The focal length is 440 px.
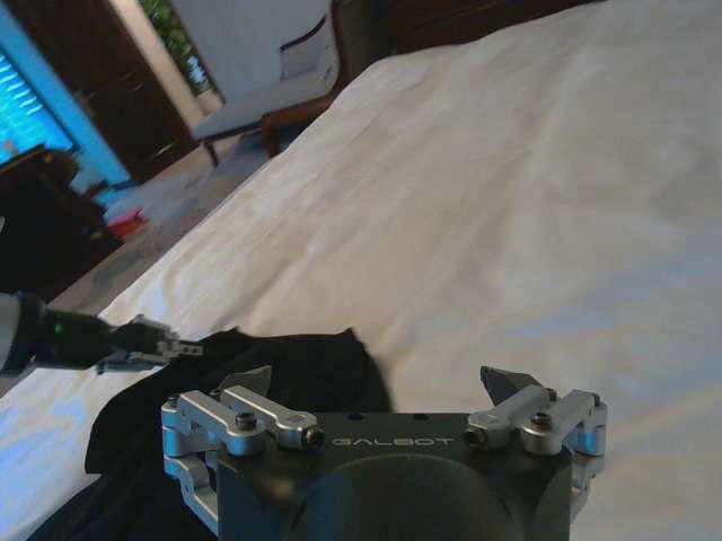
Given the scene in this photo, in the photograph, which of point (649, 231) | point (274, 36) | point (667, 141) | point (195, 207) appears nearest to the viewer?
point (649, 231)

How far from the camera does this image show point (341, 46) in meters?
2.765

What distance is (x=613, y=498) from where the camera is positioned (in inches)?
10.05

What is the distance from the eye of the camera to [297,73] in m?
3.746

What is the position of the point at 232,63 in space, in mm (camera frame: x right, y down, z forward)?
(-1169, -1968, 4114)

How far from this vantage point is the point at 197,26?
400.9 centimetres

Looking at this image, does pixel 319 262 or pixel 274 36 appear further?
pixel 274 36

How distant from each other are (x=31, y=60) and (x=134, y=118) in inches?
36.85

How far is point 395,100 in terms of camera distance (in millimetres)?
1033

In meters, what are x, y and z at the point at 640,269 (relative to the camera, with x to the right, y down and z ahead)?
(0.240, -0.003, 0.373)

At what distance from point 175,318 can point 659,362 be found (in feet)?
1.829

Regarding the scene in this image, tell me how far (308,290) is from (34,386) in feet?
1.419

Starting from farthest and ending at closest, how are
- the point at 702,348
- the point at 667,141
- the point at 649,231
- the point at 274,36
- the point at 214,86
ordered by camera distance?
the point at 214,86, the point at 274,36, the point at 667,141, the point at 649,231, the point at 702,348

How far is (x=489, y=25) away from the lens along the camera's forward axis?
8.298 feet

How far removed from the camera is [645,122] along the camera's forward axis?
1.760ft

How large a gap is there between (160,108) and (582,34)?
4.791 m

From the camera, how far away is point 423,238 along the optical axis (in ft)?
1.775

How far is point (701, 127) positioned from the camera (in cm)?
48.4

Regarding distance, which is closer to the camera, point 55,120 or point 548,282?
point 548,282

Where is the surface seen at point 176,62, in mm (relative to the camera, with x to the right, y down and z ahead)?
(-2047, -2384, 4948)

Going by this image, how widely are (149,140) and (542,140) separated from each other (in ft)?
16.211

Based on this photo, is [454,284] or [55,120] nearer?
[454,284]

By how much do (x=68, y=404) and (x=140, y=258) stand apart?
2.534 meters
